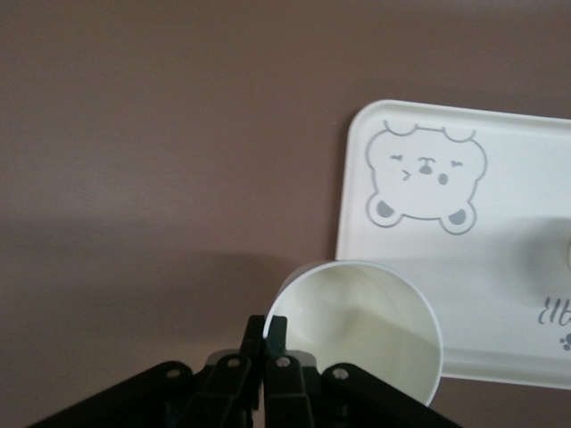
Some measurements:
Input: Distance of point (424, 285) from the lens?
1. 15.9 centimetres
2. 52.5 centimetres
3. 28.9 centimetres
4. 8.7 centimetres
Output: 3
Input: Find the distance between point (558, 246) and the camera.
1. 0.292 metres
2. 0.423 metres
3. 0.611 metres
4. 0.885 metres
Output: 1
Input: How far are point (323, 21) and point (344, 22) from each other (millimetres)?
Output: 18 millimetres
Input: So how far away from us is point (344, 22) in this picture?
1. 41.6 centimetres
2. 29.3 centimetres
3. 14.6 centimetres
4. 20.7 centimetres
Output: 2
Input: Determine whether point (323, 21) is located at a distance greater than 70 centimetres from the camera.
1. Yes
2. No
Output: 2
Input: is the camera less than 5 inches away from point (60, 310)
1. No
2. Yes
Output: 1
